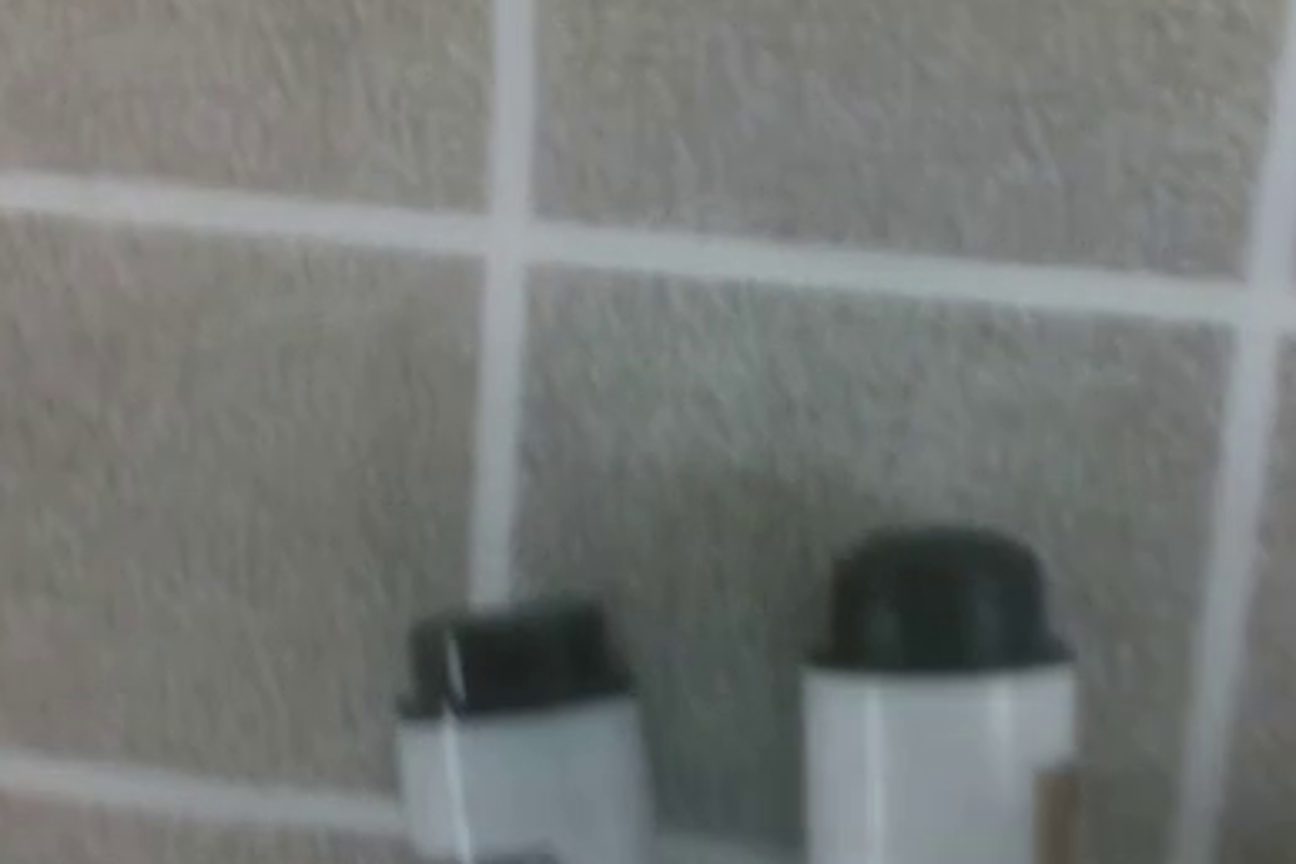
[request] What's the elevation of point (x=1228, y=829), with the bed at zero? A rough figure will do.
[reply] 0 cm
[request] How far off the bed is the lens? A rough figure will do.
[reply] 14 cm
